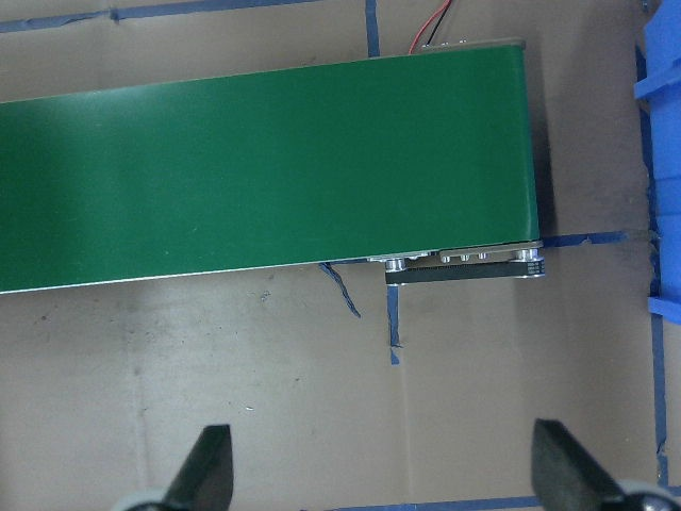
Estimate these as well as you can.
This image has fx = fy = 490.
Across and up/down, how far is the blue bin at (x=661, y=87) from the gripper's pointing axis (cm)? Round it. Right by 24 cm; up by 17 cm
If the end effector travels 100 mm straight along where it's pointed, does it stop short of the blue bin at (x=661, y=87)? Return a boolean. True
